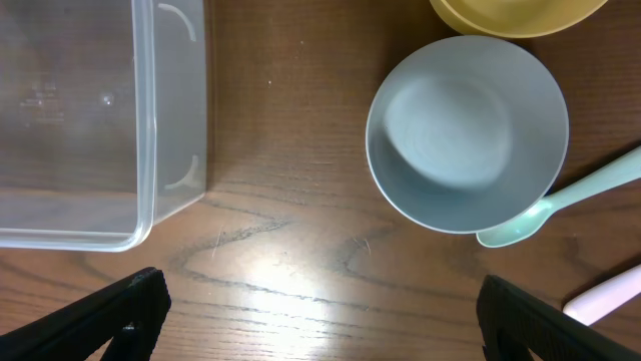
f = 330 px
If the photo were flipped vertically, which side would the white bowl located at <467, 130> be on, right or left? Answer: Right
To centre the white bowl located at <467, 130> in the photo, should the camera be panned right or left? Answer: Right
